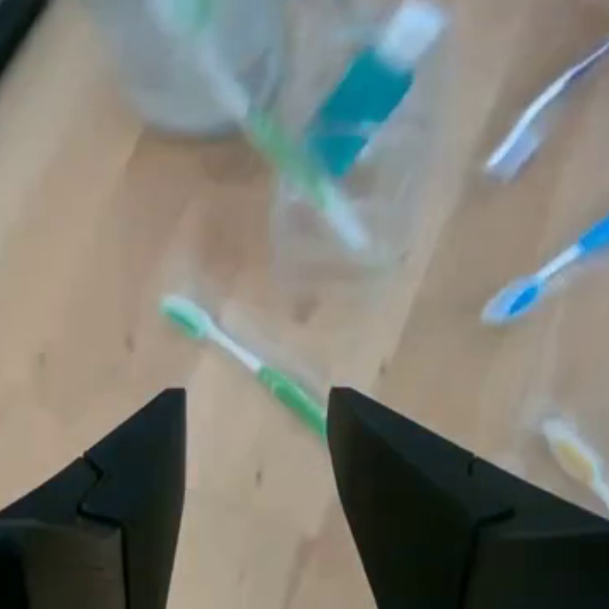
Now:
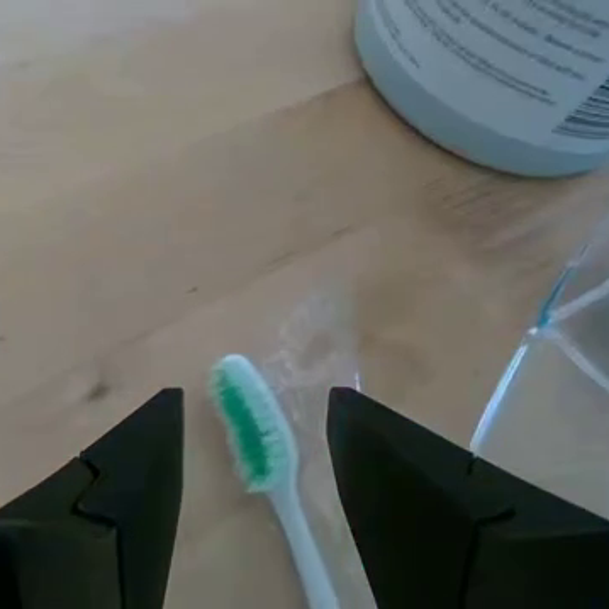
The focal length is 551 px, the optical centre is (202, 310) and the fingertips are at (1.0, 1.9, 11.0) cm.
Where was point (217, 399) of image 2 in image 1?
[169, 317]
